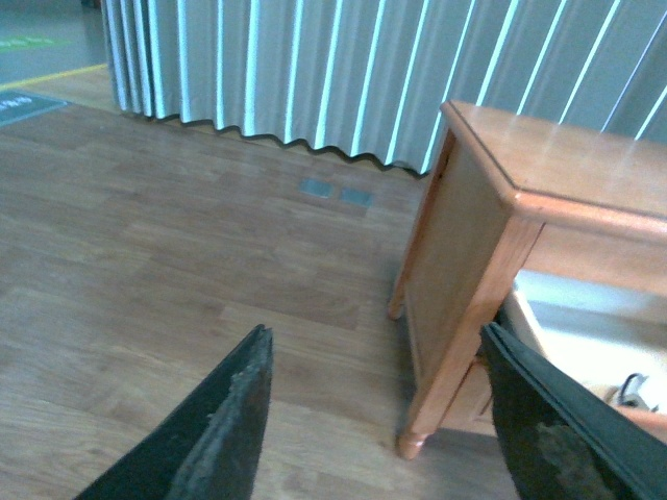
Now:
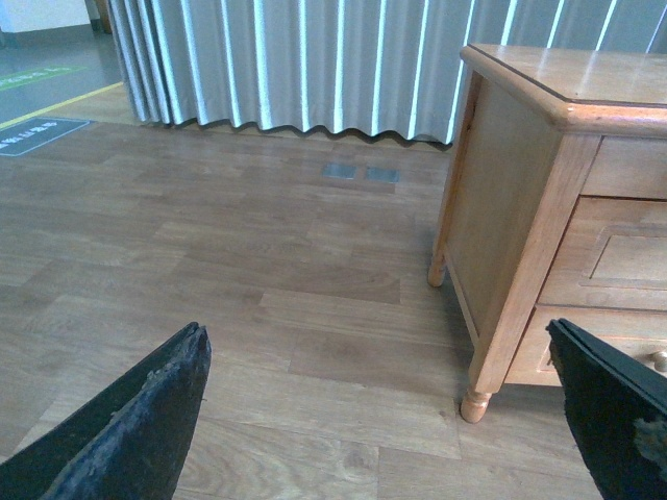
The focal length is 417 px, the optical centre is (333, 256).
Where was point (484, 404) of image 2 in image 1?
[418, 444]
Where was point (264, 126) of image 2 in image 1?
[246, 132]
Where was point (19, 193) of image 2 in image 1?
out of view
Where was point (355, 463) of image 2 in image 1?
[293, 486]
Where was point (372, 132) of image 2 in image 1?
[351, 153]
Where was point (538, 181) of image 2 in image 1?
[486, 251]
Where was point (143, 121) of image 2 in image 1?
[123, 110]
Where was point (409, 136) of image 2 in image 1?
[386, 162]
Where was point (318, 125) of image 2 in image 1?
[300, 138]
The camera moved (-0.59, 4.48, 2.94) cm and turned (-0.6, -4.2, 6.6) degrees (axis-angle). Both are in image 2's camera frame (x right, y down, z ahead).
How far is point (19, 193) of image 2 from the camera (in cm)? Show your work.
In image 1: out of view, so can't triangulate
Depth by eye ≈ 133.0 cm
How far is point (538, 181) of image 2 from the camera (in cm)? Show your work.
In image 1: (486, 251)
Lens distortion: small
Corrected for the turn = (486, 251) rotated by (0.6, 4.2, -6.6) degrees = (520, 227)
Disparity in y = 227 - 181 = 46 px
Pixels from centre = 227 - 256 = -29 px
Depth = (focal length · move down - pixels from centre · move ahead) / disparity = (417 · 4.48 - (-29) · 2.94) / 46 = (1868.16 - (-85.26)) / 46 = 1953.42 / 46 = 42.5 cm
